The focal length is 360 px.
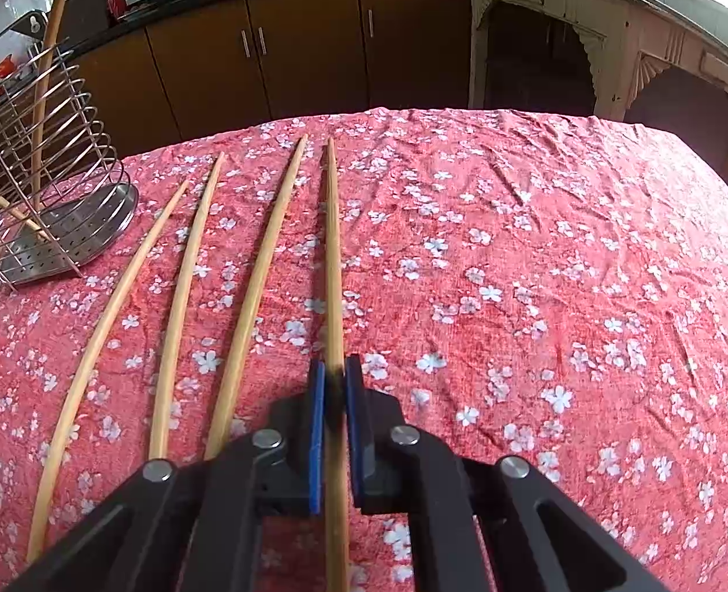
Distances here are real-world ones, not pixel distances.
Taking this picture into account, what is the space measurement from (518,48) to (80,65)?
1650 millimetres

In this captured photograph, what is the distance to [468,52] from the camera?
1.055 m

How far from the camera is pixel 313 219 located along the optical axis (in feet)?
0.608

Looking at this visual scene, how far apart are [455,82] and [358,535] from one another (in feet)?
4.706

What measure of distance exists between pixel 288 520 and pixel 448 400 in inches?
2.70

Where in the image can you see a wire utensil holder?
[66, 230]

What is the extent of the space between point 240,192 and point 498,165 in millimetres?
169

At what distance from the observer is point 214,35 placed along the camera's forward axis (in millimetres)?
871

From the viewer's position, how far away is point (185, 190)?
21.0 centimetres

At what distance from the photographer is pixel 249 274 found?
16.3 centimetres

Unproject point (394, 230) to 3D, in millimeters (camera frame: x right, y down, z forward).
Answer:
(16, -33, 178)

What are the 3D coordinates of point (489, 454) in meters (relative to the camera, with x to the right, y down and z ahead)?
(0.044, 0.054, 0.108)

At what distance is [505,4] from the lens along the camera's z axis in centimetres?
83.2

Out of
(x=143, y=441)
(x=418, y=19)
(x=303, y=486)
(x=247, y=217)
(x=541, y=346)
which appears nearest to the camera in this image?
(x=303, y=486)

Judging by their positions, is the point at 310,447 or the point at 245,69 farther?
the point at 245,69

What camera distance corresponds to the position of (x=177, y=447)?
110 millimetres

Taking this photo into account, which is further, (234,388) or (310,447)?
(234,388)

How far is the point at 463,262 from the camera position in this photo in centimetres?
16.3
